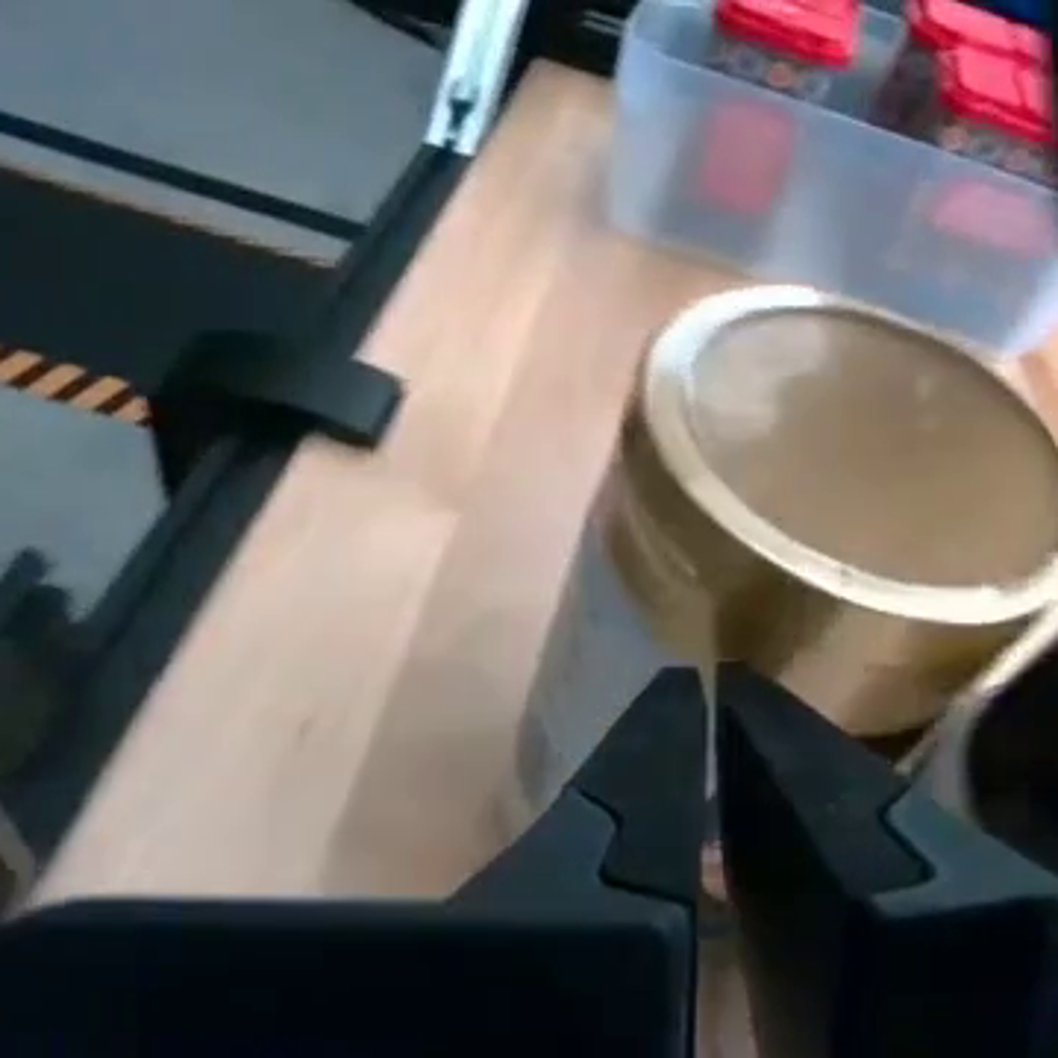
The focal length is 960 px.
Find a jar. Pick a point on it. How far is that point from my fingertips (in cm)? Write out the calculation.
Where the fingertips would meet: at (705, 697), depth ~ 10.9 cm
Jar: at (889, 518), depth ~ 12.6 cm
Ahead = object depth - fingertip depth = 12.6 - 10.9 = 1.7 cm
Right of the fingertips ~ 2.6 cm
Down from the fingertips ~ -2.1 cm
Distance = sqrt(ahead**2 + right**2 + down**2) = sqrt(1.7**2 + 2.6**2 + (-2.1)**2) = 3.7 cm
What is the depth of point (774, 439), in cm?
12.8
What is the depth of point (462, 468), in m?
0.252
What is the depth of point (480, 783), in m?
0.195
